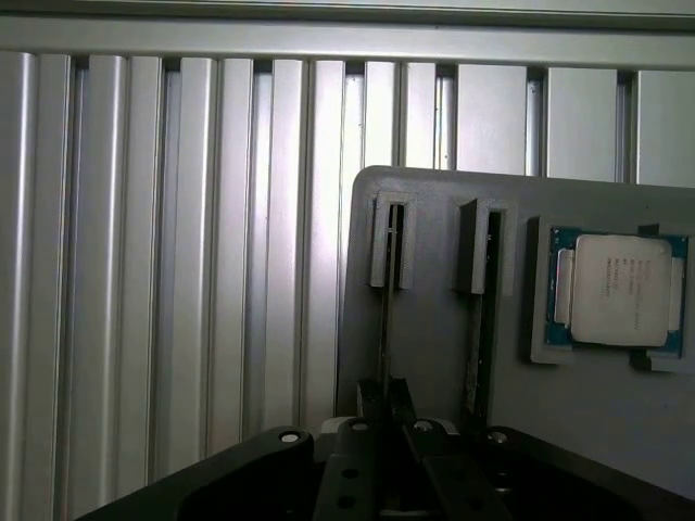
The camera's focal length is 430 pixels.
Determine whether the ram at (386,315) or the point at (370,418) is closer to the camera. the point at (370,418)
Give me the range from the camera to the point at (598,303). 16.2 cm
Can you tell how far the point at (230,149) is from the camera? 18.6 cm
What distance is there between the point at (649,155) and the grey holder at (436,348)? 12.6 cm
